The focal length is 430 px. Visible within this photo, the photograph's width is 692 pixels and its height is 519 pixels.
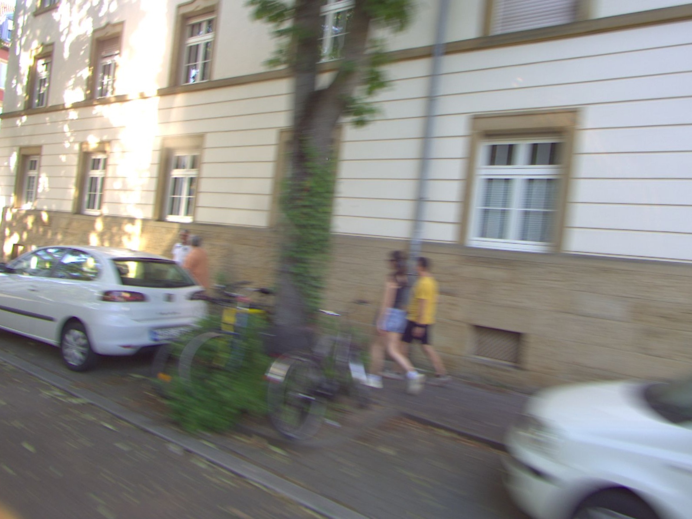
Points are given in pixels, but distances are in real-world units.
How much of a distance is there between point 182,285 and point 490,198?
473 centimetres

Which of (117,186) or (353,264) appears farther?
(117,186)

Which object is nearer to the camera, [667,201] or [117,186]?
[667,201]

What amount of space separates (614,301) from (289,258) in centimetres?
417

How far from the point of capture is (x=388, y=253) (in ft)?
23.4

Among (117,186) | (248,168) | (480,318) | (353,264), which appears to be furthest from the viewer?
(117,186)

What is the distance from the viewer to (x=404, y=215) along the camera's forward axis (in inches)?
280

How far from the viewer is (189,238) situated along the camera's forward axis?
950 centimetres

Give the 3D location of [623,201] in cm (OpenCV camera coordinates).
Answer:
(364, -73, 541)

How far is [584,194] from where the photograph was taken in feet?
18.6

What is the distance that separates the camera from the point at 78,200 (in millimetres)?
12841

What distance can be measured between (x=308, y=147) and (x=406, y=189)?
9.89ft

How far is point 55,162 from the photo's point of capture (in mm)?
13567

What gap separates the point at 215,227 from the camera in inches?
375

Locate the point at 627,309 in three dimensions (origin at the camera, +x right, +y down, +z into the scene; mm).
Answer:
(3586, 617, 5227)

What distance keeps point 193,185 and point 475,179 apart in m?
6.78

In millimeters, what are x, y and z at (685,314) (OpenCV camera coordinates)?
(4111, 643, 4934)

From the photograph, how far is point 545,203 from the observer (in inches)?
244

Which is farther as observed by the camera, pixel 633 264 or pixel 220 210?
pixel 220 210

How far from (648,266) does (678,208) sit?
2.57 ft

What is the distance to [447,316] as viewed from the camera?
21.4ft

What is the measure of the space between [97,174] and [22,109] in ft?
16.0

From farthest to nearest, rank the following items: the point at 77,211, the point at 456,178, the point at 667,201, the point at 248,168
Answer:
1. the point at 77,211
2. the point at 248,168
3. the point at 456,178
4. the point at 667,201
